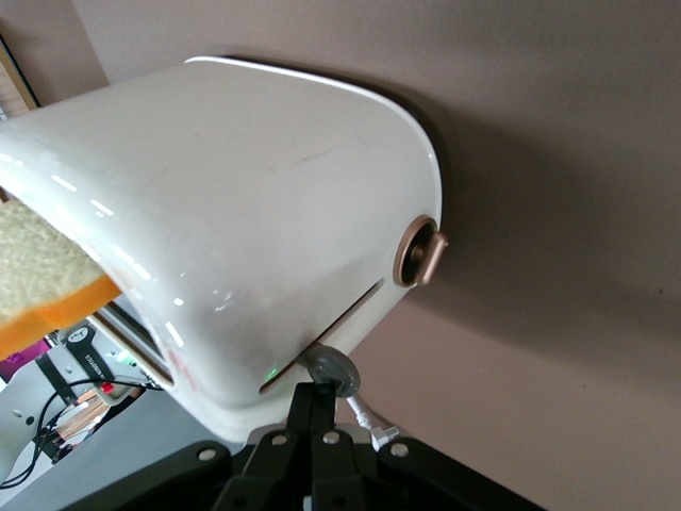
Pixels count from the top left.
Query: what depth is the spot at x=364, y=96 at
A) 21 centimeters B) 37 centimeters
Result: A
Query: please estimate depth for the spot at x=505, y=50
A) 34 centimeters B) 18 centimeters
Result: B
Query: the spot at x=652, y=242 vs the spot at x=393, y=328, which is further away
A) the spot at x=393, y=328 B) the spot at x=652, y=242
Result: A
